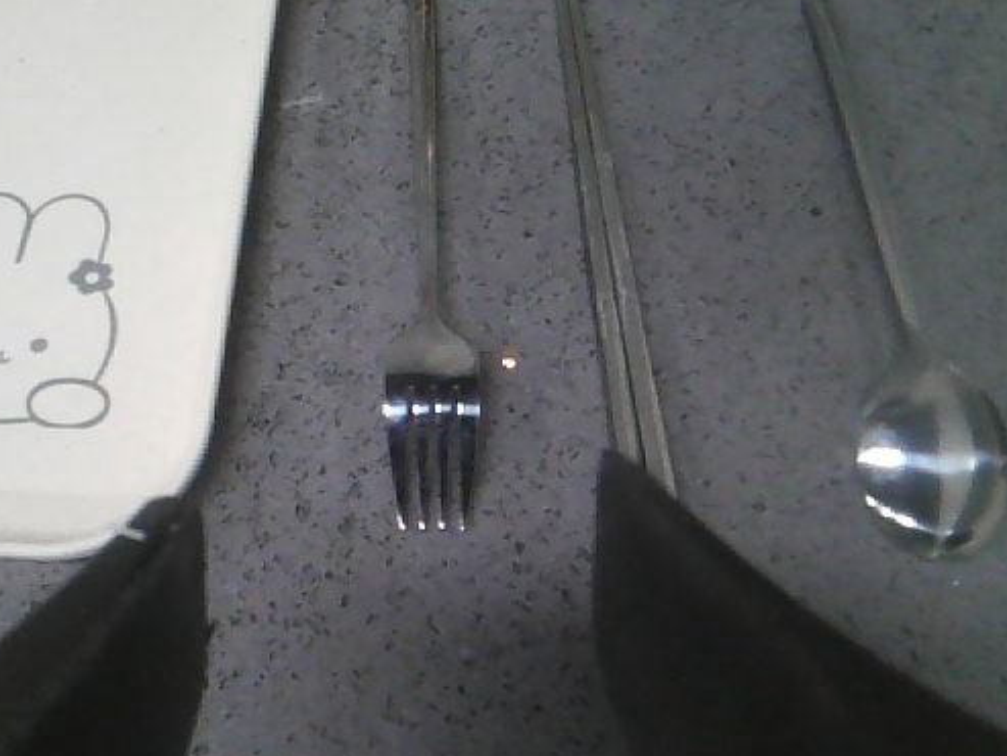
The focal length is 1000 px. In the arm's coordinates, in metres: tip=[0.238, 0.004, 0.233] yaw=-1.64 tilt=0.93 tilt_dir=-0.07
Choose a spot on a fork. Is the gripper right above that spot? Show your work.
Fork: at (429, 362)
Spot straight below the gripper: (413, 741)
Gap right in the picture ≈ 0.007 m
Gap up in the picture ≈ 0.088 m
Picture right, in the arm's axes = (cos(yaw), sin(yaw)) = (cos(-1.64), sin(-1.64)) = (-0.069, -0.998)
Picture up, in the arm's axes = (-sin(yaw), cos(yaw)) = (0.998, -0.069)
Move = gap right × picture right + gap up × picture up = 0.007 × (-0.069, -0.998) + 0.088 × (0.998, -0.069) = (0.087, -0.013) m
Target = tip + move = (0.238, 0.004) + (0.087, -0.013) = (0.325, -0.009) m
Length of the move = √(0.087² + (-0.013)²) = 0.088 m
Lined up (within 0.02 m)? 0.088 ≥ 0.02, so no
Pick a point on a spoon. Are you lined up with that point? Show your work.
Spoon: at (934, 442)
Spot straight below the gripper: (413, 741)
Gap right in the picture ≈ 0.131 m
Gap up in the picture ≈ 0.067 m
Picture right, in the arm's axes = (cos(yaw), sin(yaw)) = (cos(-1.64), sin(-1.64)) = (-0.069, -0.998)
Picture up, in the arm's axes = (-sin(yaw), cos(yaw)) = (0.998, -0.069)
Move = gap right × picture right + gap up × picture up = 0.131 × (-0.069, -0.998) + 0.067 × (0.998, -0.069) = (0.058, -0.135) m
Target = tip + move = (0.238, 0.004) + (0.058, -0.135) = (0.296, -0.131) m
Length of the move = √(0.058² + (-0.135)²) = 0.147 m
Lined up (within 0.02 m)? 0.147 ≥ 0.02, so no
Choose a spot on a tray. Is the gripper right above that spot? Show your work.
Tray: at (9, 23)
Spot straight below the gripper: (413, 741)
Gap right in the picture ≈ -0.125 m
Gap up in the picture ≈ 0.214 m
Picture right, in the arm's axes = (cos(yaw), sin(yaw)) = (cos(-1.64), sin(-1.64)) = (-0.069, -0.998)
Picture up, in the arm's axes = (-sin(yaw), cos(yaw)) = (0.998, -0.069)
Move = gap right × picture right + gap up × picture up = -0.125 × (-0.069, -0.998) + 0.214 × (0.998, -0.069) = (0.222, 0.110) m
Target = tip + move = (0.238, 0.004) + (0.222, 0.110) = (0.460, 0.114) m
Length of the move = √(0.222² + 0.110²) = 0.248 m
Lined up (within 0.02 m)? 0.248 ≥ 0.02, so no
